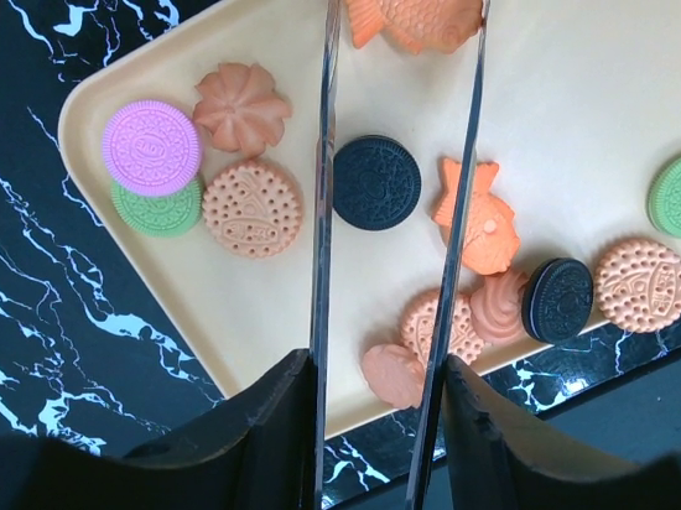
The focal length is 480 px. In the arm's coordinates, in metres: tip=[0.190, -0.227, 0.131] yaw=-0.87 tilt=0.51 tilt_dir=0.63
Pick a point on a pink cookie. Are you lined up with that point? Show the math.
Pink cookie: pixel (150, 139)
Spot straight below the gripper: (372, 260)
Gap right in the image ≈ -0.104 m
Gap up in the image ≈ 0.061 m
Image right, in the arm's axes = (cos(yaw), sin(yaw)) = (cos(-0.87), sin(-0.87)) = (0.645, -0.764)
Image up, in the arm's axes = (-sin(yaw), cos(yaw)) = (0.764, 0.645)
Move = gap right · image right + gap up · image up = -0.104 · (0.645, -0.764) + 0.061 · (0.764, 0.645) = (-0.020, 0.119) m
New position = tip + move = (0.190, -0.227) + (-0.020, 0.119) = (0.170, -0.108) m
Length of the move = √((-0.020)² + 0.119²) = 0.121 m
Lined up (within 0.02 m)? 0.121 ≥ 0.02, so no
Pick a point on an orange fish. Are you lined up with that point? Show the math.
Orange fish: pixel (441, 25)
Spot straight below the gripper: (372, 260)
Gap right in the image ≈ 0.028 m
Gap up in the image ≈ 0.110 m
Image right, in the arm's axes = (cos(yaw), sin(yaw)) = (cos(-0.87), sin(-0.87)) = (0.645, -0.764)
Image up, in the arm's axes = (-sin(yaw), cos(yaw)) = (0.764, 0.645)
Move = gap right · image right + gap up · image up = 0.028 · (0.645, -0.764) + 0.110 · (0.764, 0.645) = (0.102, 0.050) m
New position = tip + move = (0.190, -0.227) + (0.102, 0.050) = (0.292, -0.177) m
Length of the move = √(0.102² + 0.050²) = 0.114 m
Lined up (within 0.02 m)? 0.114 ≥ 0.02, so no
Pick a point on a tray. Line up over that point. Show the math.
Tray: pixel (603, 89)
Spot straight below the gripper: (372, 260)
Gap right in the image ≈ 0.112 m
Gap up in the image ≈ 0.088 m
Image right, in the arm's axes = (cos(yaw), sin(yaw)) = (cos(-0.87), sin(-0.87)) = (0.645, -0.764)
Image up, in the arm's axes = (-sin(yaw), cos(yaw)) = (0.764, 0.645)
Move = gap right · image right + gap up · image up = 0.112 · (0.645, -0.764) + 0.088 · (0.764, 0.645) = (0.139, -0.029) m
New position = tip + move = (0.190, -0.227) + (0.139, -0.029) = (0.329, -0.256) m
Length of the move = √(0.139² + (-0.029)²) = 0.142 m
Lined up before moving (within 0.02 m)? 0.142 ≥ 0.02, so no
